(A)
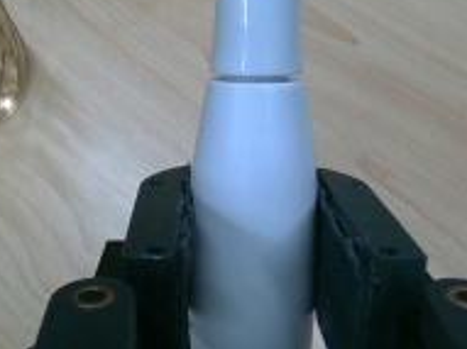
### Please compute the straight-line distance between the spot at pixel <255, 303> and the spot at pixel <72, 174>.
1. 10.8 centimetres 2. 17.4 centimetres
2

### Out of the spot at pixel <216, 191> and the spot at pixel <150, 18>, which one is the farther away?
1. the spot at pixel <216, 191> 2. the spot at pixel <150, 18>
2

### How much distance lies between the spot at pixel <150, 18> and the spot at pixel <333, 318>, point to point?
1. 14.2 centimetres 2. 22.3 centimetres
2

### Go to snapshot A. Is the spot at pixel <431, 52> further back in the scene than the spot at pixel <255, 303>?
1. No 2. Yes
2

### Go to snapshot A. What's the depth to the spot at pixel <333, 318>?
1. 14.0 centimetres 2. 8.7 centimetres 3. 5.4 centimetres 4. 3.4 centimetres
2

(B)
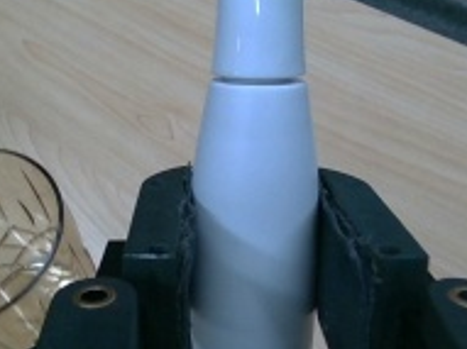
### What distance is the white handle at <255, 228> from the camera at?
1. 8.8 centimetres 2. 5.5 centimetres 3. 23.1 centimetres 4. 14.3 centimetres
1

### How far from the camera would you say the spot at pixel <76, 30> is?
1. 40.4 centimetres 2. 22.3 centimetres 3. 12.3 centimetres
1

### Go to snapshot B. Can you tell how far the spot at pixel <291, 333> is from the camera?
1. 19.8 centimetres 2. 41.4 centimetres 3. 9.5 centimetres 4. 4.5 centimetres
3

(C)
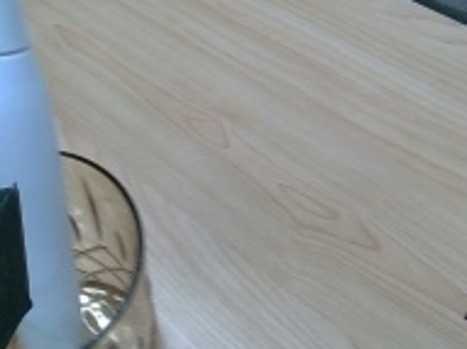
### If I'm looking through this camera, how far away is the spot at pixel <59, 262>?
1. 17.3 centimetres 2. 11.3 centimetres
1

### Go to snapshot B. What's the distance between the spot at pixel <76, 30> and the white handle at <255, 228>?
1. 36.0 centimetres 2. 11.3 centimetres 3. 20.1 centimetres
1

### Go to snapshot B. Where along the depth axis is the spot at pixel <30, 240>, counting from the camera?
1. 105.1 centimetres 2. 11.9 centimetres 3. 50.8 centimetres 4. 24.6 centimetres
4

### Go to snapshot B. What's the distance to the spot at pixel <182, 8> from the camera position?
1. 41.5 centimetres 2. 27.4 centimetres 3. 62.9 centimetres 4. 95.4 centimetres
1

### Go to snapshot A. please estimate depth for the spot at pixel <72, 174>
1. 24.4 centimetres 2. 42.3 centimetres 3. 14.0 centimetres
1

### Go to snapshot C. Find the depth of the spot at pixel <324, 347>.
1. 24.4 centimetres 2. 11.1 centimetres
1

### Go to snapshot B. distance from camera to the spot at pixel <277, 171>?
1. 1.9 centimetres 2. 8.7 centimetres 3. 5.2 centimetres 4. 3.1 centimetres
2

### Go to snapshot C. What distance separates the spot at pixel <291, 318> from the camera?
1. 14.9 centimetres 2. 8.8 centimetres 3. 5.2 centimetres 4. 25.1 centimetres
4

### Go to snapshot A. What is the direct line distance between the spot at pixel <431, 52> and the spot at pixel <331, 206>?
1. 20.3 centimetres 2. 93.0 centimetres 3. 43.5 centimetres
1

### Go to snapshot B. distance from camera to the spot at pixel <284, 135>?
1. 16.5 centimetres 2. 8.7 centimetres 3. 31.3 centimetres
2

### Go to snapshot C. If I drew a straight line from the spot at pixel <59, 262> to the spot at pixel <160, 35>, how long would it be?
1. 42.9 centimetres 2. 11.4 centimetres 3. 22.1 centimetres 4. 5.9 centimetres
3

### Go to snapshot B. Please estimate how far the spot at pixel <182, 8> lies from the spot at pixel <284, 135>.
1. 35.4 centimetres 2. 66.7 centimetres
1

